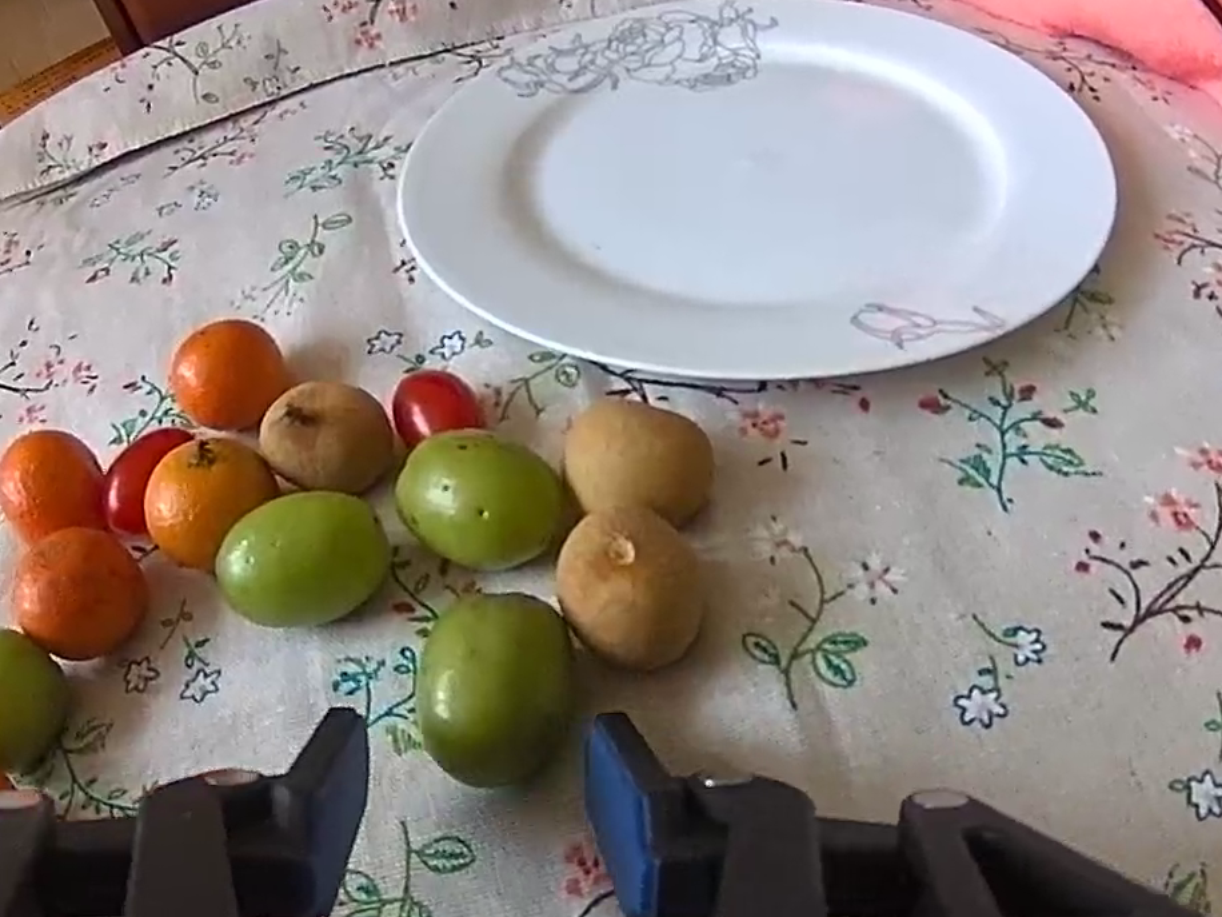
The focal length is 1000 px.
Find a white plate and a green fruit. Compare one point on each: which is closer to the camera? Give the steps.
White plate: pixel (703, 190), depth: about 26.5 cm
Green fruit: pixel (303, 557), depth: about 19.7 cm
Depths: 19.7 < 26.5
Closer: green fruit
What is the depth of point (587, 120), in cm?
30.2
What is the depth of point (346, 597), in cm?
20.1
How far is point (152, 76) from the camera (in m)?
0.383
